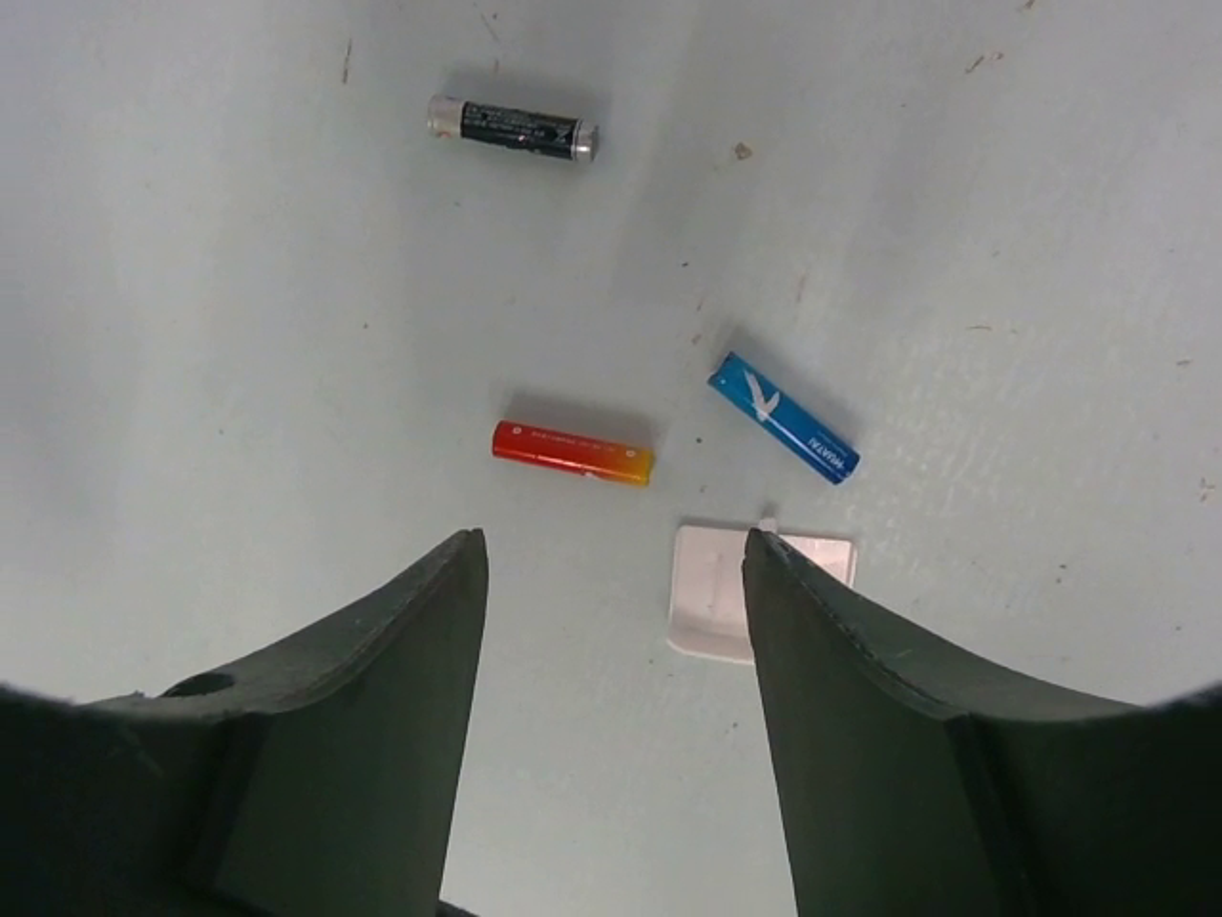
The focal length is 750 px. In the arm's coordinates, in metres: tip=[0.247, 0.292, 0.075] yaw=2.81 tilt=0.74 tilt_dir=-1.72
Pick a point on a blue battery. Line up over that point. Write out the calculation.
Blue battery: at (749, 390)
Spot straight below the gripper: (650, 490)
Gap right in the image: about 0.026 m
Gap up in the image: about 0.028 m
Image right, in the arm's axes = (cos(yaw), sin(yaw)) = (cos(2.81), sin(2.81)) = (-0.946, 0.326)
Image up, in the arm's axes = (-sin(yaw), cos(yaw)) = (-0.326, -0.946)
Move = gap right * image right + gap up * image up = 0.026 * (-0.946, 0.326) + 0.028 * (-0.326, -0.946) = (-0.034, -0.018) m
Goal = tip + move = (0.247, 0.292) + (-0.034, -0.018) = (0.213, 0.274) m
Distance to move = sqrt((-0.034)^2 + (-0.018)^2) = 0.038 m
Already lined up (within 0.02 m)? 0.038 >= 0.02, so no
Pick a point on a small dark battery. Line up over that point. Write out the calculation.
Small dark battery: at (548, 134)
Spot straight below the gripper: (650, 490)
Gap right in the image: about -0.023 m
Gap up in the image: about 0.091 m
Image right, in the arm's axes = (cos(yaw), sin(yaw)) = (cos(2.81), sin(2.81)) = (-0.946, 0.326)
Image up, in the arm's axes = (-sin(yaw), cos(yaw)) = (-0.326, -0.946)
Move = gap right * image right + gap up * image up = -0.023 * (-0.946, 0.326) + 0.091 * (-0.326, -0.946) = (-0.008, -0.094) m
Goal = tip + move = (0.247, 0.292) + (-0.008, -0.094) = (0.239, 0.198) m
Distance to move = sqrt((-0.008)^2 + (-0.094)^2) = 0.094 m
Already lined up (within 0.02 m)? 0.094 >= 0.02, so no
